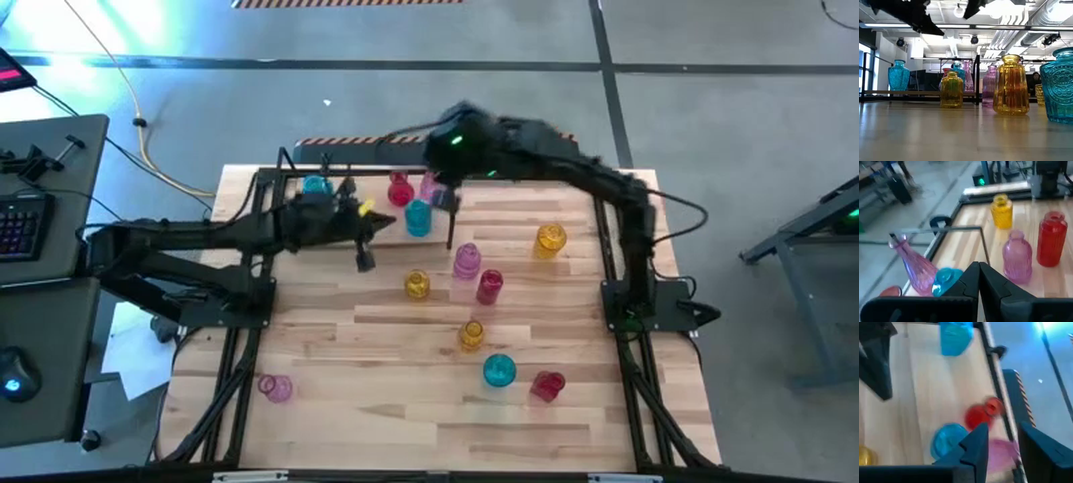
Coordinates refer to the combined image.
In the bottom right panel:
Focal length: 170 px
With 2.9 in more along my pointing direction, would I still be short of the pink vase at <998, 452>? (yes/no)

Yes

